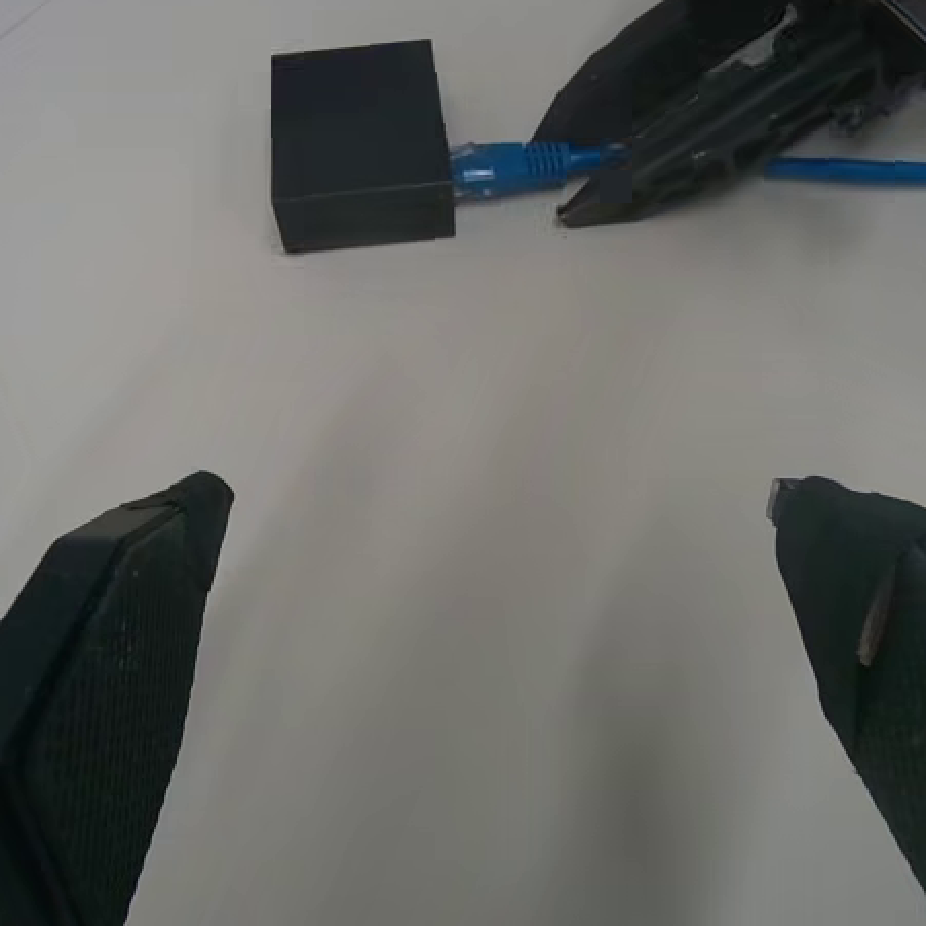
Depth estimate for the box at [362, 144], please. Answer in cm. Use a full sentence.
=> The estimated depth of the box at [362, 144] from the camera is 20.4 cm.
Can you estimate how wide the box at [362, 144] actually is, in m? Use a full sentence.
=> For the box at [362, 144], the width is 0.044 m.
